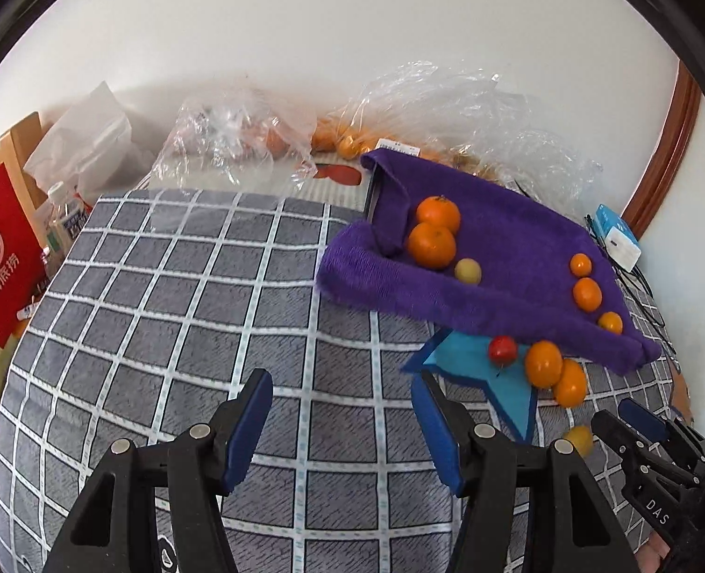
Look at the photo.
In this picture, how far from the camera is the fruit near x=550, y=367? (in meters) Around 0.167 m
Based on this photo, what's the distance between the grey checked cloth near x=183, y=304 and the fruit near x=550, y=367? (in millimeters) Around 264 mm
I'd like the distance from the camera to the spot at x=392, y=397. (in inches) Around 6.3 in
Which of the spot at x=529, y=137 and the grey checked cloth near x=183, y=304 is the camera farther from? The spot at x=529, y=137
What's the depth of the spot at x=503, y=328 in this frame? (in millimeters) Around 192 mm
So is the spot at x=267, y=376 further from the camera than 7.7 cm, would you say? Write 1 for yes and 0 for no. 1
